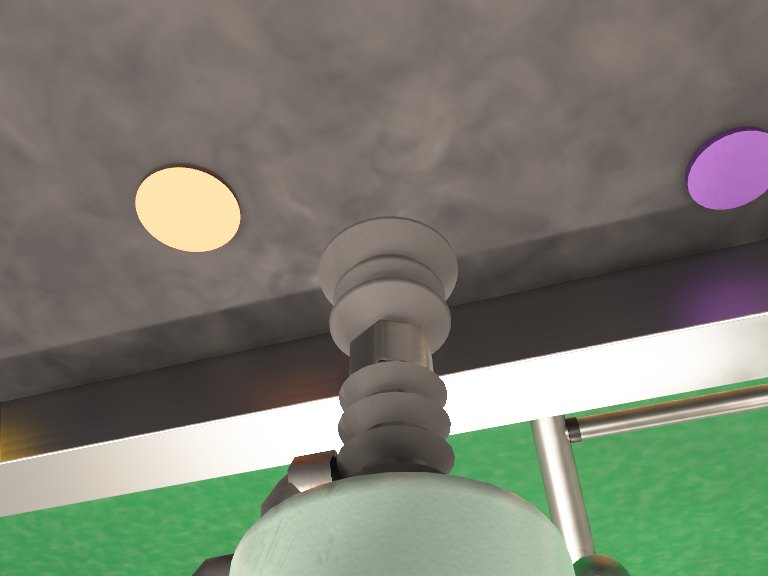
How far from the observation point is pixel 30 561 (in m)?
2.33

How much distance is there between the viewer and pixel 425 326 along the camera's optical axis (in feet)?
0.37

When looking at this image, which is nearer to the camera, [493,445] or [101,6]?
[101,6]

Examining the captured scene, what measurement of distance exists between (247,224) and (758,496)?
2.23 m

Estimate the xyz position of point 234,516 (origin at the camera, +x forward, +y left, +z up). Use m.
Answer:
(2.167, 0.465, -0.711)

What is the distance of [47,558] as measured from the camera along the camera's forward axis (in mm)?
2318

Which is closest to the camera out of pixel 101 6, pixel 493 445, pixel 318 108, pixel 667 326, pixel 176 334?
pixel 101 6

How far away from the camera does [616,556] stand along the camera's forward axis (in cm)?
238.4

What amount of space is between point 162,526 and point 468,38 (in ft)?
7.15

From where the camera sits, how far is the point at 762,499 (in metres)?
2.16

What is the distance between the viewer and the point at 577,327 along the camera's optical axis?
421 mm

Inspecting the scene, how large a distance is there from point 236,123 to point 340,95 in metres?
0.06

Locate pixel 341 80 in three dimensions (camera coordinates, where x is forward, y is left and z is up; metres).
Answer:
(0.358, 0.022, 0.107)

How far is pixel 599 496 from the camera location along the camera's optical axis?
6.992 feet

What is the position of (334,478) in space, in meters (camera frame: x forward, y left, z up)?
(0.099, 0.007, -0.027)

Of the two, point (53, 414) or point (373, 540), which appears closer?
point (373, 540)

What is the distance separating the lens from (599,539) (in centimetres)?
230.5

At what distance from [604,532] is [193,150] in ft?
7.35

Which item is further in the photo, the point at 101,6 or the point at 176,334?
the point at 176,334

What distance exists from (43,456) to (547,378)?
1.103ft

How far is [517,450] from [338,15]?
5.831 ft

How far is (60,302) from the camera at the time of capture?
45.6cm

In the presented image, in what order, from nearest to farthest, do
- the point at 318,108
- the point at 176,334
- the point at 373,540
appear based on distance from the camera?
the point at 373,540
the point at 318,108
the point at 176,334
